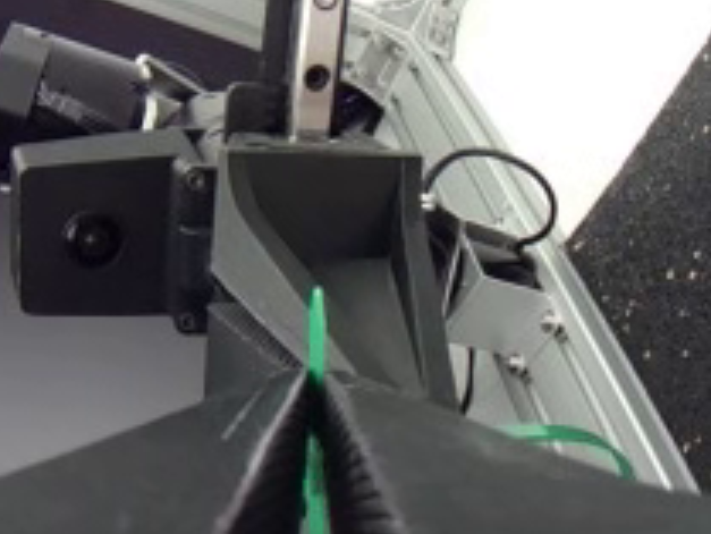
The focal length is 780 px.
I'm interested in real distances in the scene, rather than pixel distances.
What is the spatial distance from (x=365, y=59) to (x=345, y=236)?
0.632 meters

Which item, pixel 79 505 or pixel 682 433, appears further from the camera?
pixel 682 433

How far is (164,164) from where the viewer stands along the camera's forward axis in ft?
0.655

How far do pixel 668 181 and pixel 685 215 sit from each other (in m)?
0.030

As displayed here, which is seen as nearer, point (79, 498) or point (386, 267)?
point (79, 498)

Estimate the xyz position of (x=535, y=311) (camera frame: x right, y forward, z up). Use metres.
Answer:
(0.117, 0.493, -0.030)

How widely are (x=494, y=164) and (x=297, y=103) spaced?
43.7 cm

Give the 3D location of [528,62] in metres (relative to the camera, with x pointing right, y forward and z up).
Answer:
(0.151, 0.642, 0.174)

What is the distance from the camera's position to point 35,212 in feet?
0.639

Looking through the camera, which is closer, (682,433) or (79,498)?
(79,498)

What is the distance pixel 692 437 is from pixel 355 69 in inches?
20.72

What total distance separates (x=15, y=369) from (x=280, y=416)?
1590 mm

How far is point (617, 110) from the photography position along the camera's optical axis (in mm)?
525

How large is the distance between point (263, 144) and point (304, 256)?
0.090 feet

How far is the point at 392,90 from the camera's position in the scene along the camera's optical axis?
2.566 ft

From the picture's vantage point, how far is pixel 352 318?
0.533 ft

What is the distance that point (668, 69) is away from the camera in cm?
48.5

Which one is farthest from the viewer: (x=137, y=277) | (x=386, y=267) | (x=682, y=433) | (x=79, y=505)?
(x=682, y=433)

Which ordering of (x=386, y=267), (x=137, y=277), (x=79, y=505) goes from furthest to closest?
1. (x=137, y=277)
2. (x=386, y=267)
3. (x=79, y=505)

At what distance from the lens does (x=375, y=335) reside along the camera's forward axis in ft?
0.522

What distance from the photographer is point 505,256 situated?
1.674ft

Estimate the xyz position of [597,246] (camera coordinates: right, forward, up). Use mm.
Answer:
(162, 501, 11)

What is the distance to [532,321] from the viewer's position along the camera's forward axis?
496mm
